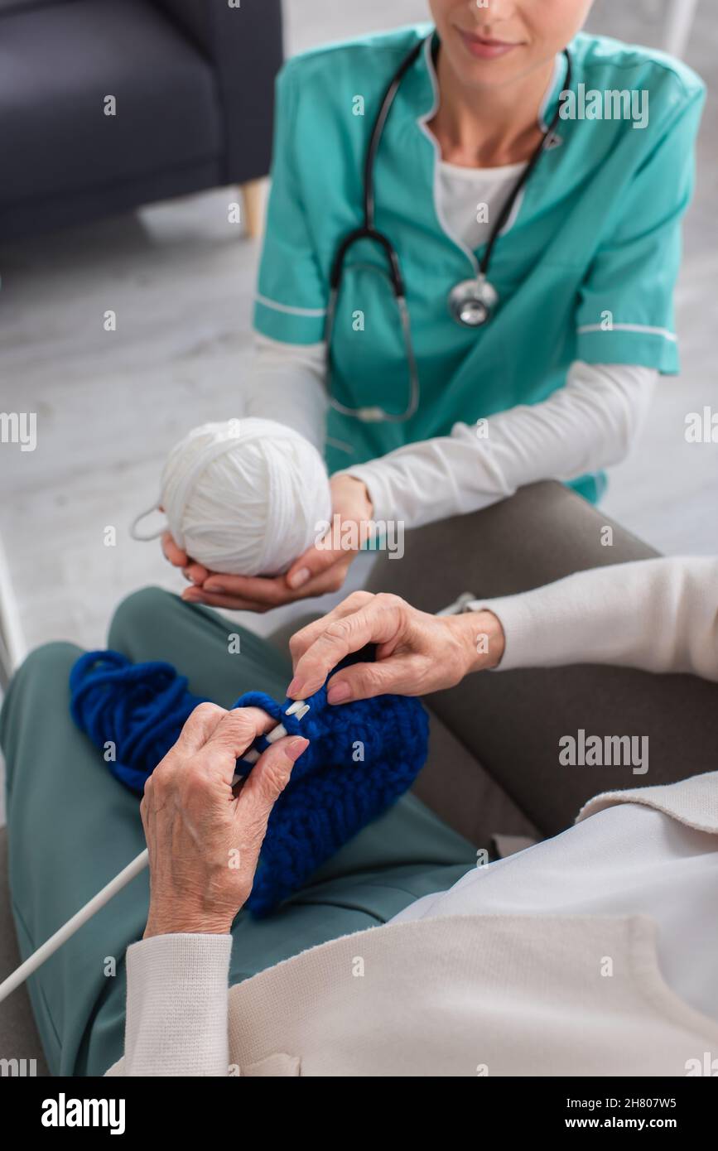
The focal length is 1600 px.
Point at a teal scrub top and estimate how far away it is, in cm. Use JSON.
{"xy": [537, 260], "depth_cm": 148.0}
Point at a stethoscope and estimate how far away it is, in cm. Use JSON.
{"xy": [463, 296], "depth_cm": 147.9}
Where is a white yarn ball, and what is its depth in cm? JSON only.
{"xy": [245, 495], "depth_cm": 127.9}
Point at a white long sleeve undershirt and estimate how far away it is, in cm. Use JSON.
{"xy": [469, 450], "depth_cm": 140.6}
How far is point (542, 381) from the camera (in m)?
1.57
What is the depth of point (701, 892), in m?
1.06
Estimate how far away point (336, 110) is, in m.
1.45
